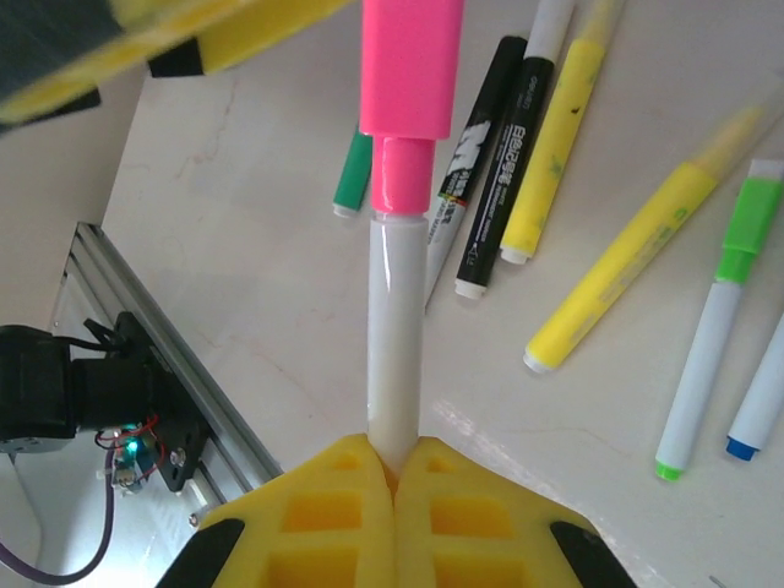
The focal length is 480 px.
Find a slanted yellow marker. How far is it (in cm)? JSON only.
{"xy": [578, 76], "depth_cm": 20.2}
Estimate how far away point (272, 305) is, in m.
0.342
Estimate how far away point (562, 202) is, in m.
0.213
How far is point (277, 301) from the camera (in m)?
0.338
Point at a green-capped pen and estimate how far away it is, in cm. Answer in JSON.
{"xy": [349, 195], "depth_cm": 28.7}
